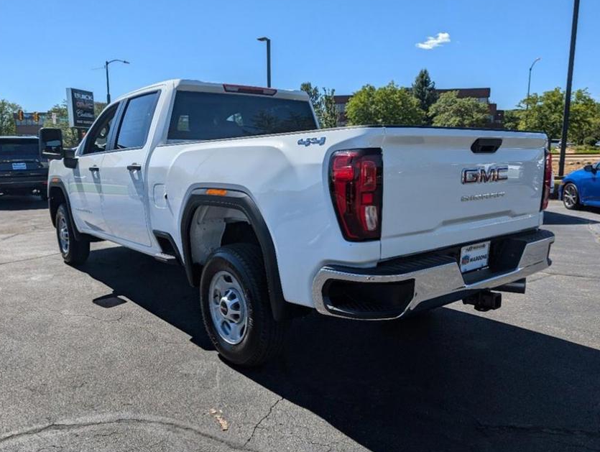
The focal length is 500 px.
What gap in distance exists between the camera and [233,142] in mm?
3321

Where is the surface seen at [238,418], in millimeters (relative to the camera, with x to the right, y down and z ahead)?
(-364, 1148, 2993)

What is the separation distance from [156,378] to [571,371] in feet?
9.63

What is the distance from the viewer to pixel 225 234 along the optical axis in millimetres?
3954

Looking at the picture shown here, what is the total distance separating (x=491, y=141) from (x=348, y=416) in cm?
192

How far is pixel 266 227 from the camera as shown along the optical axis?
303 cm

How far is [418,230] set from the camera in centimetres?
285

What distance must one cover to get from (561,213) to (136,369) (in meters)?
10.8

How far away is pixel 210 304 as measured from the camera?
3.75 m

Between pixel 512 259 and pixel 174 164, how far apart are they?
8.34 feet

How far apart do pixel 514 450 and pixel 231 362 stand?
6.34 ft

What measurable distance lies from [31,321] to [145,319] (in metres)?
1.03

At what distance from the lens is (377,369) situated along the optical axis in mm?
3634

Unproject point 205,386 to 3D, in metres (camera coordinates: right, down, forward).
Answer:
(-0.63, 1.08, 3.38)

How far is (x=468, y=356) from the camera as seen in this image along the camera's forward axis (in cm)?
384

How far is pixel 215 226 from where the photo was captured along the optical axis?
401 cm

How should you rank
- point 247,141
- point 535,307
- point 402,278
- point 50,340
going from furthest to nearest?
point 535,307
point 50,340
point 247,141
point 402,278

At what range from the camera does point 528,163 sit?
353 cm

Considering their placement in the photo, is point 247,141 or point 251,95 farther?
point 251,95

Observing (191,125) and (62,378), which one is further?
(191,125)

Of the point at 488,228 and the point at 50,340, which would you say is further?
the point at 50,340

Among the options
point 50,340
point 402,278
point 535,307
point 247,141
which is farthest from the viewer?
point 535,307

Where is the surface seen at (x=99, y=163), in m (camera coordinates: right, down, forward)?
(-2.10, -0.65, 5.26)
